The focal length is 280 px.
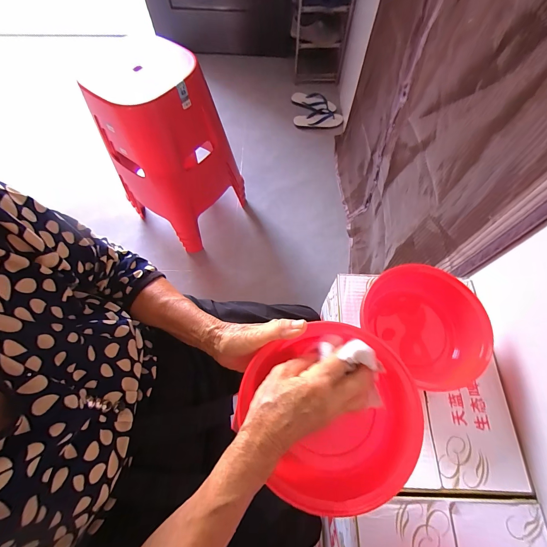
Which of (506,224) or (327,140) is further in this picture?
(327,140)

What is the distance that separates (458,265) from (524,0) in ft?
1.20

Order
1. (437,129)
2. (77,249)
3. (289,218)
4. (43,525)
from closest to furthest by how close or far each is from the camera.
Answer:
(43,525) < (77,249) < (437,129) < (289,218)

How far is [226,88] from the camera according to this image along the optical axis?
5.512 feet

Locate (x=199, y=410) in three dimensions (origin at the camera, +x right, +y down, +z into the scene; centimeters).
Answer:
(-10.3, 19.0, 39.3)

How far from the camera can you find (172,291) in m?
0.36

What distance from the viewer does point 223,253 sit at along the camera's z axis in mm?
1173

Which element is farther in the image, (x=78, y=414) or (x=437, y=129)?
(x=437, y=129)

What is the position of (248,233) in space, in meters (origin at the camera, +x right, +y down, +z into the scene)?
(-0.110, -0.172, 1.216)

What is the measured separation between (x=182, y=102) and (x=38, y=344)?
0.72 meters

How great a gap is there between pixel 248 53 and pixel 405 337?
1.97 metres

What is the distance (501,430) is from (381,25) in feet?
4.24

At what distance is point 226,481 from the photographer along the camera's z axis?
0.746ft

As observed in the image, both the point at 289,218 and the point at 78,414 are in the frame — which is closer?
the point at 78,414

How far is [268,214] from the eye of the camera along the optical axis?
49.64 inches

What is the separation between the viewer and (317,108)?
5.019 feet

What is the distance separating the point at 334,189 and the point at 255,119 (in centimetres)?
64.0

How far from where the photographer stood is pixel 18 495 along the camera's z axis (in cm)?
19.2

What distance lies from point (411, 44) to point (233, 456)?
0.92m

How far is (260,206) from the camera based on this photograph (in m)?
1.28

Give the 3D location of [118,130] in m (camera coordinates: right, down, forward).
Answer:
(-0.419, -0.386, 0.764)

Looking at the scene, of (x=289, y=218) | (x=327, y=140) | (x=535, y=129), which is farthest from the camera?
(x=327, y=140)

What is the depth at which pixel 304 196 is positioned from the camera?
4.289 feet
